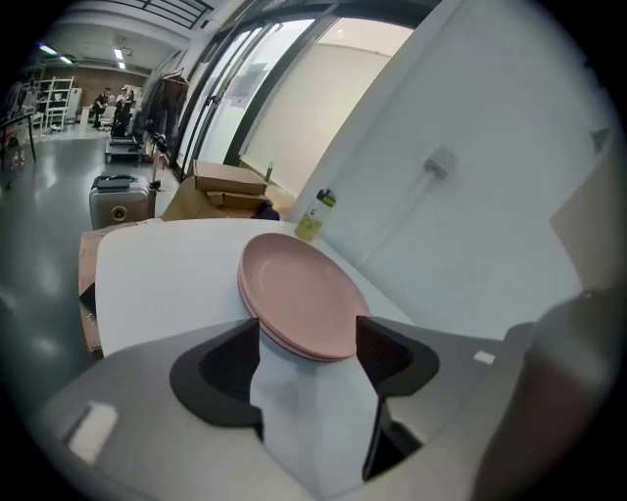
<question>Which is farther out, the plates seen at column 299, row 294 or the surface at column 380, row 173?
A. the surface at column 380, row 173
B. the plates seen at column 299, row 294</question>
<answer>A</answer>
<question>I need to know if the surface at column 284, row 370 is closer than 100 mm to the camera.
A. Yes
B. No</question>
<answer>B</answer>
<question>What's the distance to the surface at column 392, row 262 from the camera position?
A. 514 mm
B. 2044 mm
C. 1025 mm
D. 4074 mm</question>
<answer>A</answer>
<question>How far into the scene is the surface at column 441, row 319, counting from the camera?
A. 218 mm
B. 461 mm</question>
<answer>B</answer>
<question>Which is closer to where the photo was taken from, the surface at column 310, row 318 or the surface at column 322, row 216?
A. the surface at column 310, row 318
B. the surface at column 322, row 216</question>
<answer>A</answer>
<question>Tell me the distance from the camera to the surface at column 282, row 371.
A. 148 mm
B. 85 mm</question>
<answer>A</answer>
